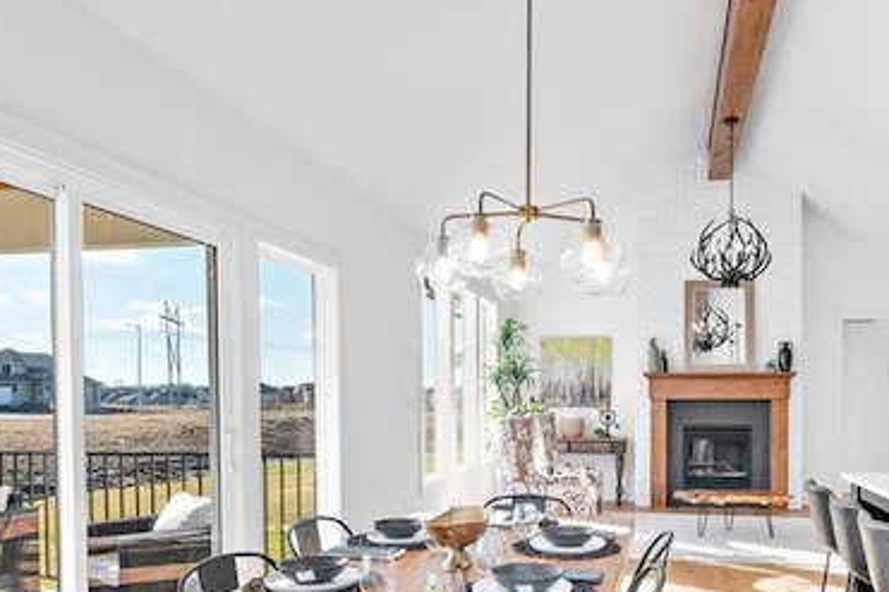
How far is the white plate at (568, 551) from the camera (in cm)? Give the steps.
Edges: (528, 545), (608, 546)
Actual span ≈ 26.5 cm
Span in the image = sqrt((608 - 528)^2 + (546 - 545)^2) = 80 px
Focal length ≈ 770 px
Depth = focal length * actual span / span in the image = 770 * 26.5 / 80 = 255.1 cm
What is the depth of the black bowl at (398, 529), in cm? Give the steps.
Edges: (373, 528), (422, 528)
Actual span ≈ 18.5 cm
Span in the image = 422 - 373 = 49 px
Depth = focal length * actual span / span in the image = 770 * 18.5 / 49 = 290.7 cm
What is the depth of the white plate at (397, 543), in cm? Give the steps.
Edges: (366, 540), (430, 539)
Actual span ≈ 22.9 cm
Span in the image = sqrt((430 - 366)^2 + (540 - 539)^2) = 64 px
Depth = focal length * actual span / span in the image = 770 * 22.9 / 64 = 275.5 cm
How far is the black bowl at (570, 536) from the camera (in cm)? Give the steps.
Edges: (541, 534), (592, 536)
Actual span ≈ 17.8 cm
Span in the image = sqrt((592 - 541)^2 + (536 - 534)^2) = 51 px
Depth = focal length * actual span / span in the image = 770 * 17.8 / 51 = 268.7 cm
